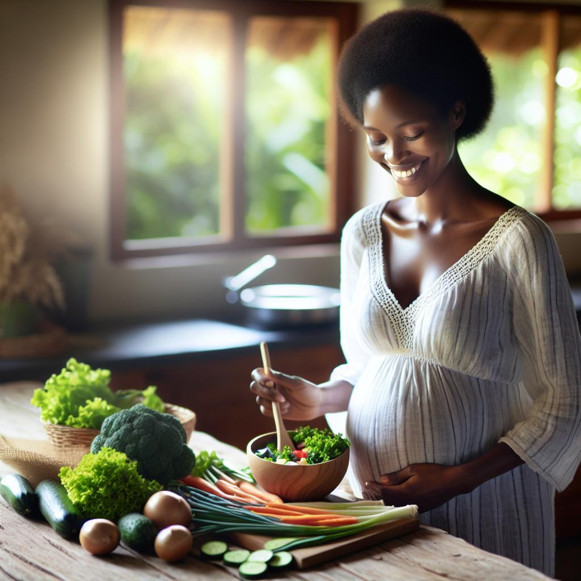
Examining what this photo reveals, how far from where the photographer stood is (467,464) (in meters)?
1.55

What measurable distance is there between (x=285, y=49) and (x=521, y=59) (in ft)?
4.80

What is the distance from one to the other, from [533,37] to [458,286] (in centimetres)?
339

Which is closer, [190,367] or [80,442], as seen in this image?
[80,442]

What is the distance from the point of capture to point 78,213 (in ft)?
11.1

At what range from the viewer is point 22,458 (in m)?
1.53

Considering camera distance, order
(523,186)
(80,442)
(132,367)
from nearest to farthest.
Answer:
1. (80,442)
2. (132,367)
3. (523,186)

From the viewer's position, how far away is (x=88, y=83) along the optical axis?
3.31 meters

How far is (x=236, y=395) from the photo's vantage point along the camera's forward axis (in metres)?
3.13

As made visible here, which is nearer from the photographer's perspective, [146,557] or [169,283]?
[146,557]

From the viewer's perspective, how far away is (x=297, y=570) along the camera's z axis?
126 centimetres

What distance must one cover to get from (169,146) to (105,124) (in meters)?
3.56

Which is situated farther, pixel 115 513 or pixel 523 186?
pixel 523 186

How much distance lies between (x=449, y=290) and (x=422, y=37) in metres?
0.46

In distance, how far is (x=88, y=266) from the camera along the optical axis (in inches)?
128

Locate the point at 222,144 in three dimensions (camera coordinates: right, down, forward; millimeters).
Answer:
(-301, -644, 3791)

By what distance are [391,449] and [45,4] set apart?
2.34 m

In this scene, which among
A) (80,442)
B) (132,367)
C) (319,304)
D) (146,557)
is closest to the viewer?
(146,557)

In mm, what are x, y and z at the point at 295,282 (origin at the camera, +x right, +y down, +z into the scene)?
(25, -35, 3914)

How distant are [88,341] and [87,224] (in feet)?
1.93

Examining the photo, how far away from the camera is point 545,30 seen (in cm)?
456

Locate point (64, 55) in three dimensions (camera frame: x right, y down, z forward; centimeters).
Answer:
(-85, -88, 324)

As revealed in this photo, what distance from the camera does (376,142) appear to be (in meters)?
1.57
